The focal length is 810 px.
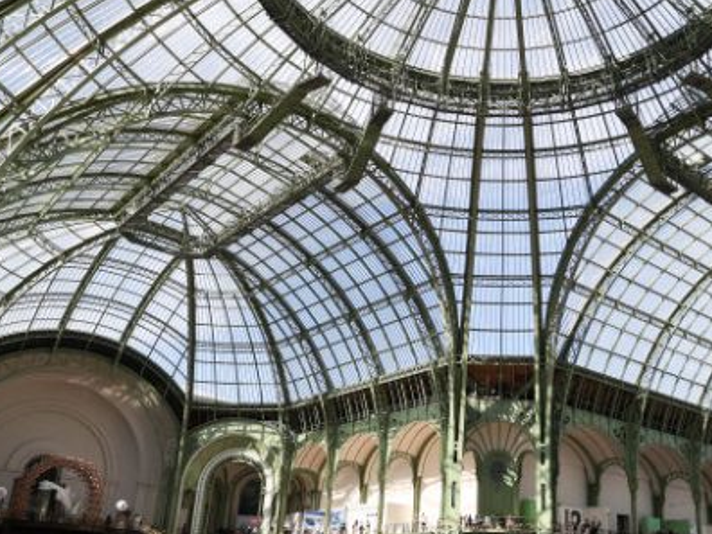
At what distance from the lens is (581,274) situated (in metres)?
44.8

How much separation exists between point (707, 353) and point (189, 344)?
3707cm

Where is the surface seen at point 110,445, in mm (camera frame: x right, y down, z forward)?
(-16993, 12756, 59977)

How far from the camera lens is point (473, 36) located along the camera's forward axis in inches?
1353

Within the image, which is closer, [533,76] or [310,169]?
[533,76]

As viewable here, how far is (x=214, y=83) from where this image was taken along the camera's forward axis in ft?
120

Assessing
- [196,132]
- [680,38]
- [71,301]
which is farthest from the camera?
[71,301]

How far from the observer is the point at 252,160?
4341cm

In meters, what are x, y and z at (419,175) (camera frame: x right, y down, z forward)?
(3.56, -4.77, 42.41)

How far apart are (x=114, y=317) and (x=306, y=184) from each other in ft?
73.9

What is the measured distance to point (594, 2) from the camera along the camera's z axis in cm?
3169

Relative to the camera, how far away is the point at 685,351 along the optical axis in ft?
169

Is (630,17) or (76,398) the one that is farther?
(76,398)

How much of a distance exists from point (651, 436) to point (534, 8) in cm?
3078

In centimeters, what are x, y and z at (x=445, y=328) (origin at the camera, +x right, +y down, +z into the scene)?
(532, 354, 4595)

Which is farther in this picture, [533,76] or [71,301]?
[71,301]

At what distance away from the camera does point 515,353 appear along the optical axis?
154ft

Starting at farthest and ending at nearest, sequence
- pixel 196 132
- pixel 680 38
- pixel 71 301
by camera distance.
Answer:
1. pixel 71 301
2. pixel 196 132
3. pixel 680 38

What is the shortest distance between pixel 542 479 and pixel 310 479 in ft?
78.2

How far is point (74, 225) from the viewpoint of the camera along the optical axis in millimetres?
50312

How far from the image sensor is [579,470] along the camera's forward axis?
169 feet

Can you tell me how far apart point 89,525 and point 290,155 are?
28.7 meters

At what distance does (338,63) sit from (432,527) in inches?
1146
